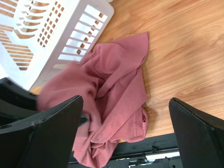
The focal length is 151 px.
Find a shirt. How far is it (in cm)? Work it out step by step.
Pixel: (118, 84)
Edges: (83, 58), (140, 140)
Apparent size = √((140 - 83)² + (140 - 58)²) = 100 px
Physical size ≈ 24.8 cm
Distance from the camera = focal length · physical size / apparent size = 151 · 24.8 / 100 = 37.4 cm
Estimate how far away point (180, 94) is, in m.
0.315
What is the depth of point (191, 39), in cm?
30.4
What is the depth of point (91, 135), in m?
0.307
